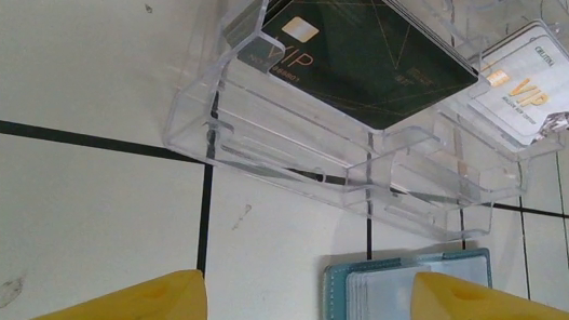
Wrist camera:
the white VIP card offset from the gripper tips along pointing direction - 5.3 inches
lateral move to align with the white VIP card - right by 4.7 inches
